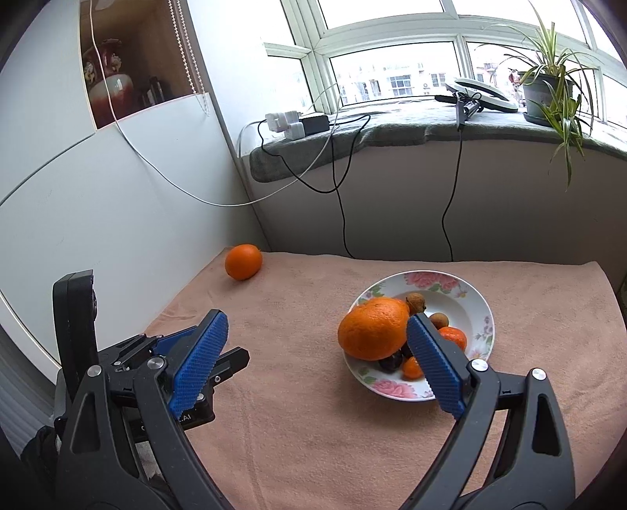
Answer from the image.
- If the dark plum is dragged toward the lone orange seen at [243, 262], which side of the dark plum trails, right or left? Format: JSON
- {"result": "right"}
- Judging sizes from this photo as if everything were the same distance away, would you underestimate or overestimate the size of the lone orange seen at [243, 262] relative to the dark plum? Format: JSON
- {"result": "underestimate"}
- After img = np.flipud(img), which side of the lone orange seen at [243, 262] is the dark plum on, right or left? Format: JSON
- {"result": "right"}
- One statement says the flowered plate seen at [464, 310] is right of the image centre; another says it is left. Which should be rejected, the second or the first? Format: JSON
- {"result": "the second"}
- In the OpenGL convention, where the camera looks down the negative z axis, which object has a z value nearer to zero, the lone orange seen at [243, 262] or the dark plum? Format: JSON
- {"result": "the dark plum"}
